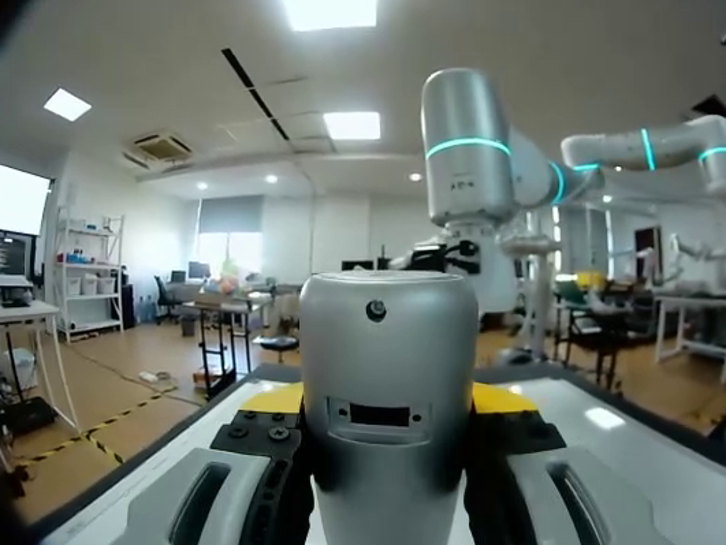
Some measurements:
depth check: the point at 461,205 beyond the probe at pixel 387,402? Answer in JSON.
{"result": true}
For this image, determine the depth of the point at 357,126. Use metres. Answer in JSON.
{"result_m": 2.963}
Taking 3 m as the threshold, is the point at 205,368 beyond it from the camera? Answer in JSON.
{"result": false}
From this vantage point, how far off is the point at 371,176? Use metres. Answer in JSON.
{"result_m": 4.409}
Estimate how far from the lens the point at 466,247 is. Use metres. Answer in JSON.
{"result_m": 0.249}
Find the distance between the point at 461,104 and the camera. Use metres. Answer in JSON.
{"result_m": 0.257}
